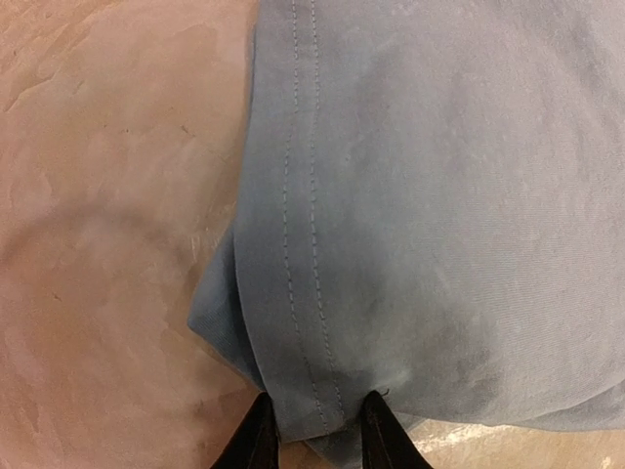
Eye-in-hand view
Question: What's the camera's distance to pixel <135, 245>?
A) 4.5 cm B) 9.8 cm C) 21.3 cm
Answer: B) 9.8 cm

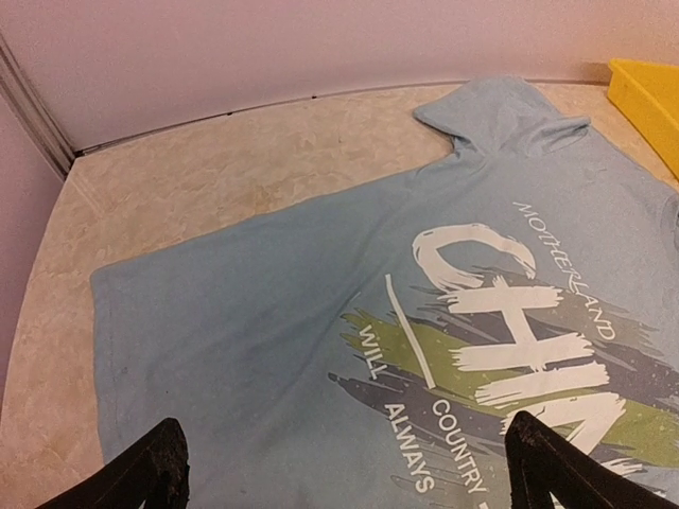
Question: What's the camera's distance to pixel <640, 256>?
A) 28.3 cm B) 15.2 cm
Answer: A) 28.3 cm

